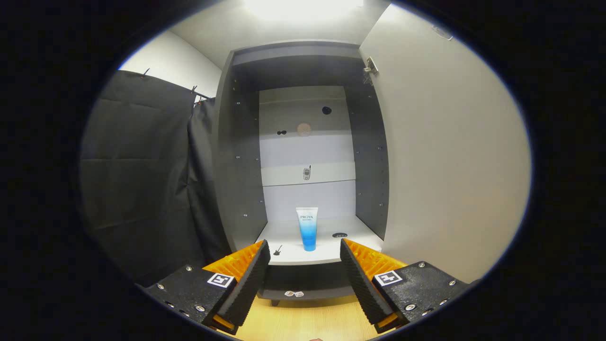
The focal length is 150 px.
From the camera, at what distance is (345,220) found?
52.1 centimetres

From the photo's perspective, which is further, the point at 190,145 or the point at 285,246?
the point at 190,145

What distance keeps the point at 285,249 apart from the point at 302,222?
110mm

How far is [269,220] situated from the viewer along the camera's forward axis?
0.566m

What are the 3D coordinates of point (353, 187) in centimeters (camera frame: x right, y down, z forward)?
(17.4, 4.6, 56.4)

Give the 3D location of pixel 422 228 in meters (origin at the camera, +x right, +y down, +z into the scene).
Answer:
(0.195, 0.101, 0.194)

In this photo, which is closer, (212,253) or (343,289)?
(343,289)

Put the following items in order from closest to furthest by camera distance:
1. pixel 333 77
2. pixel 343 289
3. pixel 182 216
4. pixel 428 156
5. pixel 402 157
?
1. pixel 428 156
2. pixel 402 157
3. pixel 343 289
4. pixel 333 77
5. pixel 182 216

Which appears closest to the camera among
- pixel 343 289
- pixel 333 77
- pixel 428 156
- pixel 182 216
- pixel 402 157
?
pixel 428 156

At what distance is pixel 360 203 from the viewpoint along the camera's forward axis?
20.40 inches

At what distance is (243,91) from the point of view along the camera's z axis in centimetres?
37.4

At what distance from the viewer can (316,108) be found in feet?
1.820

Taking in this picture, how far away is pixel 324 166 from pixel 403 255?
1.388 feet

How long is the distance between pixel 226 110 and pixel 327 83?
1.426ft

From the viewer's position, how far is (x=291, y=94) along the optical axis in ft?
1.802

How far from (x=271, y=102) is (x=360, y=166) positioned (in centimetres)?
44.9

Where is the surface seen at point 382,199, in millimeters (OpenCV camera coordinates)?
(191, 67, 356)

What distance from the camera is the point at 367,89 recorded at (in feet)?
1.123

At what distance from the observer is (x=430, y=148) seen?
0.177m

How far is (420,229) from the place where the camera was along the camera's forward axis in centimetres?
19.8

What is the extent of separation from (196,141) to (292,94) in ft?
2.598

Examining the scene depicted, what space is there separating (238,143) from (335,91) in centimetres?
47.0
